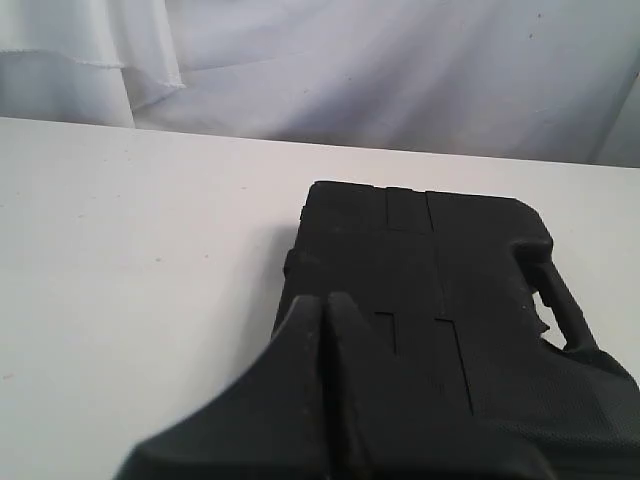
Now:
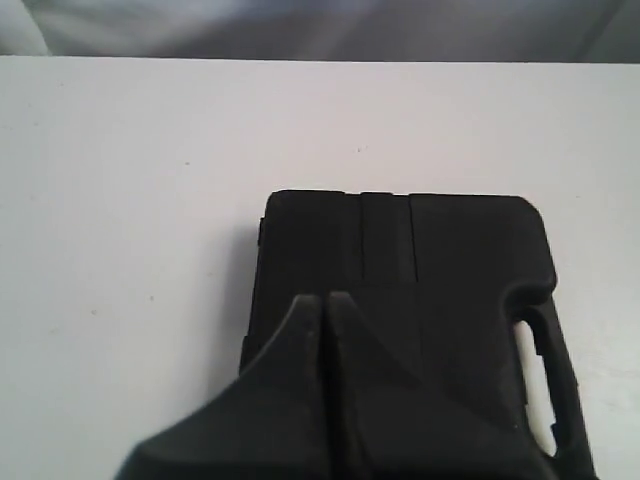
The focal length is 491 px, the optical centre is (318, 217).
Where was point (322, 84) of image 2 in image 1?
[354, 157]
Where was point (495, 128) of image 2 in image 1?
[497, 188]
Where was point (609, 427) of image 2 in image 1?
hidden
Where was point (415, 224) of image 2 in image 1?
[431, 204]
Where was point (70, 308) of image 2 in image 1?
[137, 257]
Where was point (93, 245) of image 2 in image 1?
[162, 225]
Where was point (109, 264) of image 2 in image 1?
[173, 236]
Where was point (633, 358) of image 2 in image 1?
[638, 330]
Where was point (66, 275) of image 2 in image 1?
[137, 239]
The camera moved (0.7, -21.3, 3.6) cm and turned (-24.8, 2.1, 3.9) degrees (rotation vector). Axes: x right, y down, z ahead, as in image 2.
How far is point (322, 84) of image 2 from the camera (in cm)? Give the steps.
Same point in image 1: (354, 157)
Lens distortion: small
Without the rotation = (354, 157) rotated by (24.8, -2.1, -3.9) degrees = (327, -89)
Disparity in y = -89 - 84 = -173 px
Pixels from centre = -89 - 217 = -306 px
Depth = (focal length * move down - pixels from centre * move ahead) / disparity = (491 * (-21.3) - (-306) * 3.6) / (-173) = (-10458.3 - (-1101.6)) / (-173) = -9356.7 / (-173) = 54.1 cm
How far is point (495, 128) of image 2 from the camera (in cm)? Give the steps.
Same point in image 1: (497, 188)
Lens distortion: small
Without the rotation = (497, 188) rotated by (24.8, -2.1, -3.9) degrees = (489, -58)
Disparity in y = -58 - 128 = -186 px
Pixels from centre = -58 - 217 = -275 px
Depth = (focal length * move down - pixels from centre * move ahead) / disparity = (491 * (-21.3) - (-275) * 3.6) / (-186) = (-10458.3 - (-990)) / (-186) = -9468.3 / (-186) = 50.9 cm
